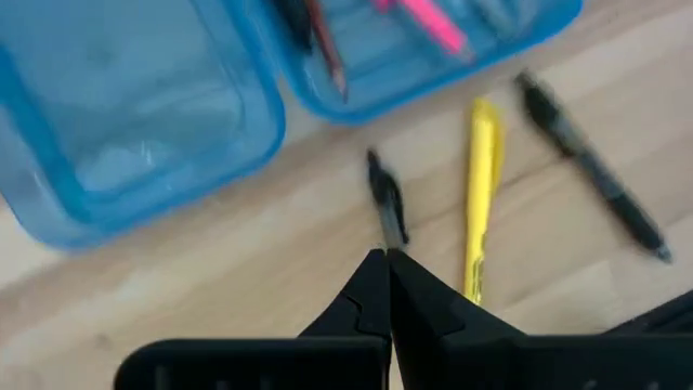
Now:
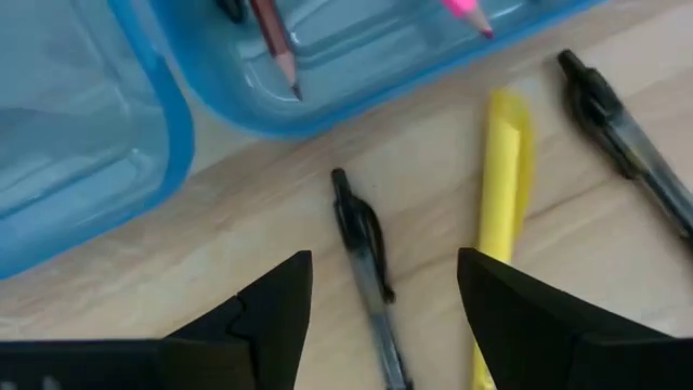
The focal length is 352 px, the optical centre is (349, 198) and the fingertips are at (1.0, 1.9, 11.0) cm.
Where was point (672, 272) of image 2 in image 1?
[601, 225]
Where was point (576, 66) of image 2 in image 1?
[531, 79]
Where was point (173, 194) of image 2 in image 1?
[267, 162]
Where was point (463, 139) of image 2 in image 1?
[456, 130]
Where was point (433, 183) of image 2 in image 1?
[435, 160]
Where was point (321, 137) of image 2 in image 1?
[360, 129]
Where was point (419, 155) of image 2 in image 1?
[426, 141]
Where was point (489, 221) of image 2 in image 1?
[474, 188]
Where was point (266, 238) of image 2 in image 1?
[319, 199]
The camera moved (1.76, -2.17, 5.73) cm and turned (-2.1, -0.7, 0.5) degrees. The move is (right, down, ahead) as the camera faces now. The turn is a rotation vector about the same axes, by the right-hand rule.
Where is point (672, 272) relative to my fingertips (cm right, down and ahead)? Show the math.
Same point in image 1: (601, 225)
Lens distortion: small
With the camera's turn undone = (601, 225) rotated by (2.1, 0.7, -0.5) degrees = (607, 210)
Disparity in x = 607 - 672 = -65 px
Pixels from centre = 607 - 349 = 258 px
Depth = (focal length * move right - pixels from centre * move ahead) / disparity = (352 * 1.76 - 258 * 5.73) / (-65) = (619.52 - 1478.34) / (-65) = -858.82 / (-65) = 13.2 cm
Right of the camera ≈ 12.3 cm
Down from the camera ≈ 2.8 cm
Offset = (right, down, depth) - fingertips = (12.3, 2.8, 13.2) - (1.0, 1.9, 11.0) = (11.3, 0.9, 2.2) cm
Would the fingertips close on that exact spot? no
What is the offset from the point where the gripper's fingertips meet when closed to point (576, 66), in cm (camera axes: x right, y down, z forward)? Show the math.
Same point in image 1: (531, 79)
Lens distortion: small
With the camera's turn undone = (531, 79) rotated by (2.1, 0.7, -0.5) degrees = (538, 62)
Disparity in x = 538 - 576 = -38 px
Pixels from centre = 538 - 349 = 189 px
Depth = (focal length * move right - pixels from centre * move ahead) / disparity = (352 * 1.76 - 189 * 5.73) / (-38) = (619.52 - 1082.97) / (-38) = -463.45 / (-38) = 12.2 cm
Right of the camera = (x - centre x) * depth / focal length = (576 - 349) * 12.2 / 352 = 7.9 cm
Down from the camera = (y - centre y) * depth / focal length = (66 - 198) * 12.2 / 352 = -4.6 cm
Offset = (right, down, depth) - fingertips = (7.9, -4.6, 12.2) - (1.0, 1.9, 11.0) = (6.9, -6.5, 1.2) cm
Would the fingertips close on that exact spot? no
